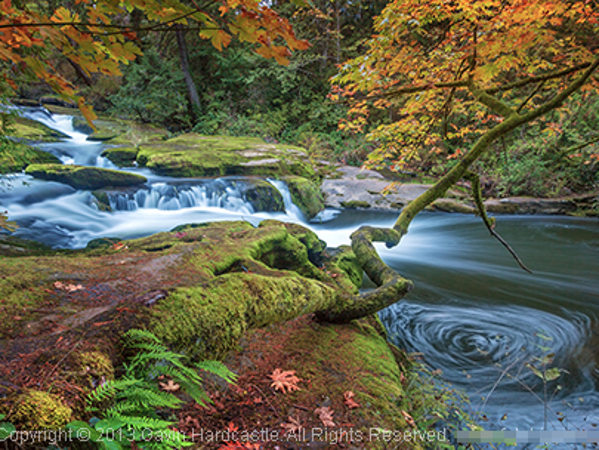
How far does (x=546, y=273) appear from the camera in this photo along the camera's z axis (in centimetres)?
825

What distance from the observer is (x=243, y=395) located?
226 centimetres

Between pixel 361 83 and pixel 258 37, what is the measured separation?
9.10 ft

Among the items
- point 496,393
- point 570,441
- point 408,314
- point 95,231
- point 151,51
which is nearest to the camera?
point 570,441

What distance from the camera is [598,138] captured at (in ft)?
12.9

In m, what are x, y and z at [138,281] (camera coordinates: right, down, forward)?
(-1.74, 0.61, 3.53)

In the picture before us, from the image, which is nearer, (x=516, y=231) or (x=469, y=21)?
(x=469, y=21)

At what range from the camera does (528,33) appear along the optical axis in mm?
3528

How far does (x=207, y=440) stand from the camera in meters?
1.81

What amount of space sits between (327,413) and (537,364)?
13.4ft

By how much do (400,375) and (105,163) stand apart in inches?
530

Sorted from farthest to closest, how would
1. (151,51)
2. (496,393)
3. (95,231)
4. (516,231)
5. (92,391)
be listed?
(151,51), (516,231), (95,231), (496,393), (92,391)

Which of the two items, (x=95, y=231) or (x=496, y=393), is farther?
(x=95, y=231)

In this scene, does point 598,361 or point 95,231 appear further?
point 95,231

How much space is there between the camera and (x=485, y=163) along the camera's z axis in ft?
48.9

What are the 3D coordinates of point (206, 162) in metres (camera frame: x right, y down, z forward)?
(-3.68, -2.45, 12.95)

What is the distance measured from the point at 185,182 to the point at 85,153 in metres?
5.33

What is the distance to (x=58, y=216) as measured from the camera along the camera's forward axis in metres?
7.93

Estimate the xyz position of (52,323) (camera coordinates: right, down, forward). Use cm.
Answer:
(-199, 79, 260)

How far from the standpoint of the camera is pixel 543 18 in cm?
361

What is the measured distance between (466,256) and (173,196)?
8.82 m

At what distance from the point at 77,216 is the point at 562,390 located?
10033 millimetres

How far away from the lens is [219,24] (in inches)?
64.0
